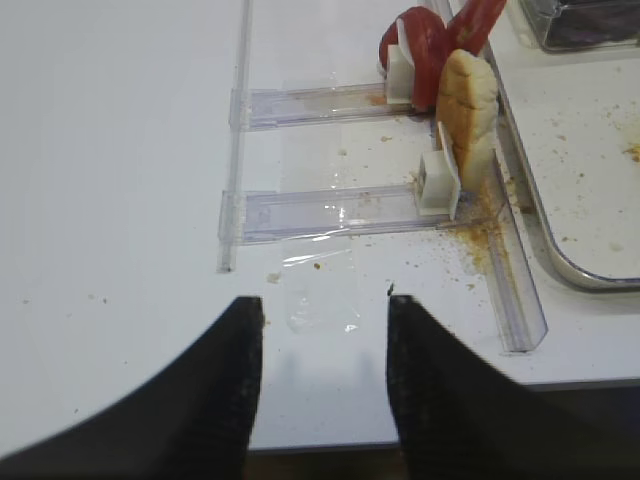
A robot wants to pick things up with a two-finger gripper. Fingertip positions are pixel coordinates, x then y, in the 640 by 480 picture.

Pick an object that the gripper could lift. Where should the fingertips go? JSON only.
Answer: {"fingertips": [[418, 120], [523, 116]]}

